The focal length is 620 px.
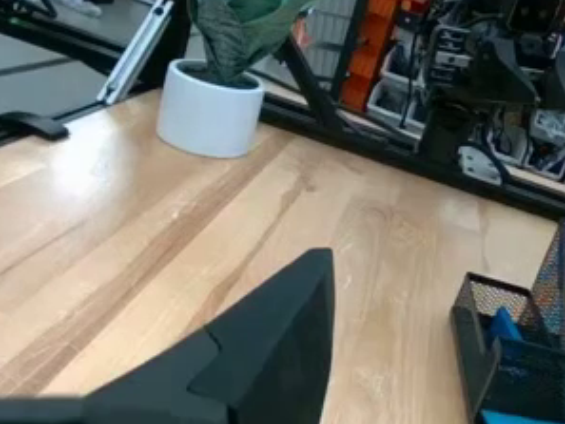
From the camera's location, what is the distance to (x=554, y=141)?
2.159 meters

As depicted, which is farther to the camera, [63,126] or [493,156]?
[493,156]

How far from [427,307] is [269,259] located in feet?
0.414

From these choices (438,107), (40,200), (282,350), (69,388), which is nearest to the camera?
(282,350)

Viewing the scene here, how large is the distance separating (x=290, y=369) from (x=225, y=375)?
0.014m

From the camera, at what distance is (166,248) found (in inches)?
18.13

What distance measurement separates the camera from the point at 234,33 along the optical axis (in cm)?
58.9

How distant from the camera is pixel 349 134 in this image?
748 millimetres

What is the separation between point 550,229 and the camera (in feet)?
2.259

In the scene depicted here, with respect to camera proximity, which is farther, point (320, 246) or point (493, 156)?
point (493, 156)

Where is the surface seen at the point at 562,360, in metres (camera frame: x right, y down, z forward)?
(0.168, 0.090, 0.356)

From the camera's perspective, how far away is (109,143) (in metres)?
0.600

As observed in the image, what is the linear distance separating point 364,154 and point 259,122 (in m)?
0.134

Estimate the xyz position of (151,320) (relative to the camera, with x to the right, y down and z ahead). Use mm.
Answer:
(-75, 63, 386)

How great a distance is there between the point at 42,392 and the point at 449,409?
221mm

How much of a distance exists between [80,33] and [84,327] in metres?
0.581

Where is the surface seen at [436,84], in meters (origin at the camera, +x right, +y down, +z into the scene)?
(0.149, -0.123, 0.576)

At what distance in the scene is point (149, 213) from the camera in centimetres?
50.0

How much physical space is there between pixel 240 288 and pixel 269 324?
1.189 feet

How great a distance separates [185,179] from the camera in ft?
1.864

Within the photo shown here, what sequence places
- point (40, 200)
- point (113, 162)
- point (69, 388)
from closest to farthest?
1. point (69, 388)
2. point (40, 200)
3. point (113, 162)

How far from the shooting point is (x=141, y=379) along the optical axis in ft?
0.219

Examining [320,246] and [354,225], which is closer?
[320,246]
